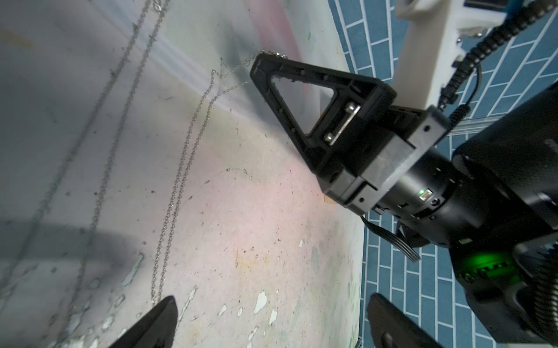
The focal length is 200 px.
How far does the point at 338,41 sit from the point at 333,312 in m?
0.529

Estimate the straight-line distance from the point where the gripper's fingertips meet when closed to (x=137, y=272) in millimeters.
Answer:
76

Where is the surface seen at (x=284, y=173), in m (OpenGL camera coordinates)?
(0.014, 0.014, -0.237)

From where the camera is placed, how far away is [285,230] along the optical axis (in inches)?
9.54

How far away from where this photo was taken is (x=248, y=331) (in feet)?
0.619

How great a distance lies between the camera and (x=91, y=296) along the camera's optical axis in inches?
3.62

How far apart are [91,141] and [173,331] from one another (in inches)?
3.56

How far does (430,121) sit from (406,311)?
0.767 meters

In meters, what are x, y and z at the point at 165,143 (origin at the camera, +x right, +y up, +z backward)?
(-0.065, 0.025, -0.119)

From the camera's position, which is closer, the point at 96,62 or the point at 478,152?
the point at 96,62

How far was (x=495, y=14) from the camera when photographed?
0.357 feet

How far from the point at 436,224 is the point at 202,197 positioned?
17.1 centimetres

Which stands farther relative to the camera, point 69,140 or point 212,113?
point 212,113

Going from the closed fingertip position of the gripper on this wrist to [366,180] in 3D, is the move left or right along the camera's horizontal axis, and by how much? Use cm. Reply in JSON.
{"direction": "right", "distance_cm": 5.5}

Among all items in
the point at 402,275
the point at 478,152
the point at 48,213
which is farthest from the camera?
the point at 402,275

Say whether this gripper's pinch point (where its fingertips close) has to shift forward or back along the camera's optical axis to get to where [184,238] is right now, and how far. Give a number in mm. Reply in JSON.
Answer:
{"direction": "forward", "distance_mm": 36}

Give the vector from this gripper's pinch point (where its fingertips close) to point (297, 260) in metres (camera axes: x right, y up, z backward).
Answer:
(0.034, -0.046, -0.175)

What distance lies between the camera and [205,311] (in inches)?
5.77

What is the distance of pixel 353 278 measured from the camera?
22.45 inches

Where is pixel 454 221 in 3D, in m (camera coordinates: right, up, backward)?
(0.127, -0.023, -0.136)

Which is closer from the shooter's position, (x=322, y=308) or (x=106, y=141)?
(x=106, y=141)

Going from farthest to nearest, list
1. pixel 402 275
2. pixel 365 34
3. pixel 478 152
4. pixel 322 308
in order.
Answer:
pixel 402 275
pixel 365 34
pixel 322 308
pixel 478 152

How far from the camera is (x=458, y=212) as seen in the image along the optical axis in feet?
0.438

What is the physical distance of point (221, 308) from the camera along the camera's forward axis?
0.159 m

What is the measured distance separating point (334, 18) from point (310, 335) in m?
0.542

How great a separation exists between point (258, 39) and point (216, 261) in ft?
0.640

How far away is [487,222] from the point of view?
5.13 inches
